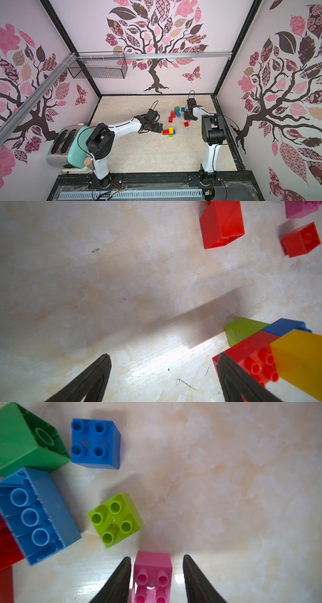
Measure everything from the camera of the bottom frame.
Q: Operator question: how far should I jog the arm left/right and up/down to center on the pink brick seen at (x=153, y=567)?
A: 4 mm left and 1 mm down.
